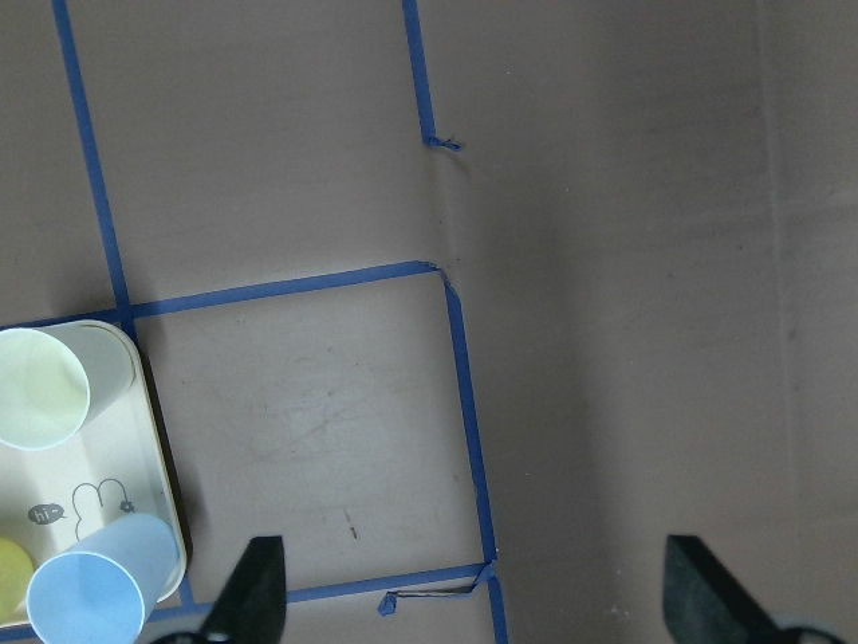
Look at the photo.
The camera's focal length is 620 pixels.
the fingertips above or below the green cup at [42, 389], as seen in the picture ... below
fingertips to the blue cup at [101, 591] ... 41 centimeters
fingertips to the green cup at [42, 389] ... 42 centimeters
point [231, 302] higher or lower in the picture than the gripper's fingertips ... higher
